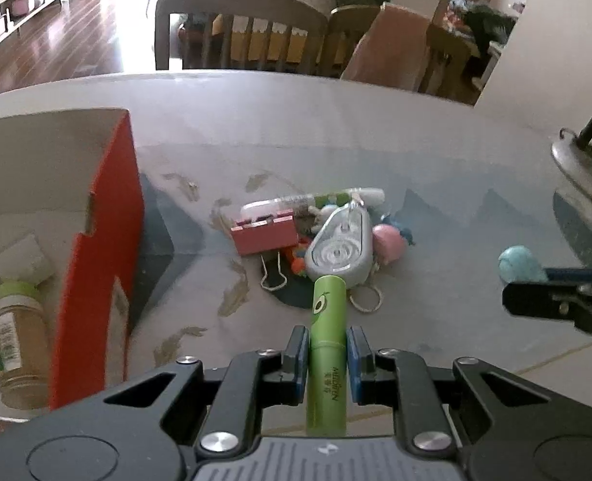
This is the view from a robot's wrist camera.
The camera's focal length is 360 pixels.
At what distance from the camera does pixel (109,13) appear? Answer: 262.0 cm.
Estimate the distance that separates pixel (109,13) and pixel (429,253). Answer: 369.3 cm.
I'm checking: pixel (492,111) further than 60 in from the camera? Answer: No.
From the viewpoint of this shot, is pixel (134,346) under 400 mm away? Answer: Yes.
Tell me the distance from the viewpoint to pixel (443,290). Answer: 31.6 cm.
